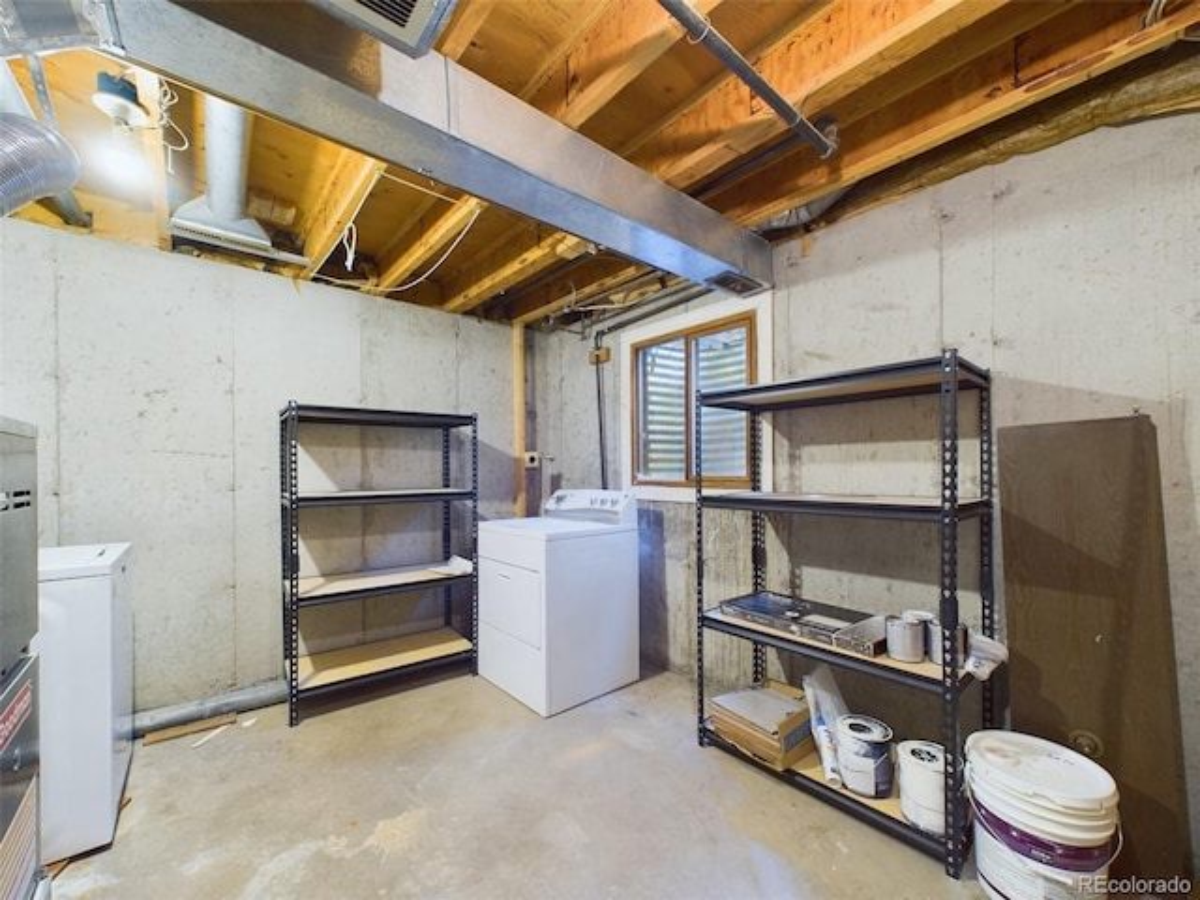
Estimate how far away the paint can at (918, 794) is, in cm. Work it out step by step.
Edge pixels: (923, 740), (923, 831)
True size ≈ 29.3 cm
Size in the image = 831 − 740 = 91 px
Focal length ≈ 500 px
Depth = focal length × true size ÷ size in the image = 500 × 29.3 ÷ 91 = 161.0 cm
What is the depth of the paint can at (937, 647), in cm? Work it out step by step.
Edge pixels: (935, 618), (935, 664)
True size ≈ 15.1 cm
Size in the image = 664 − 618 = 46 px
Depth = focal length × true size ÷ size in the image = 500 × 15.1 ÷ 46 = 164.1 cm
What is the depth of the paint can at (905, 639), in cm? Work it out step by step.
Edge pixels: (905, 616), (905, 663)
True size ≈ 15.8 cm
Size in the image = 663 − 616 = 47 px
Depth = focal length × true size ÷ size in the image = 500 × 15.8 ÷ 47 = 168.1 cm
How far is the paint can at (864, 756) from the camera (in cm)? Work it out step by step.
Edge pixels: (864, 715), (864, 797)
True size ≈ 28.9 cm
Size in the image = 797 − 715 = 82 px
Depth = focal length × true size ÷ size in the image = 500 × 28.9 ÷ 82 = 176.2 cm
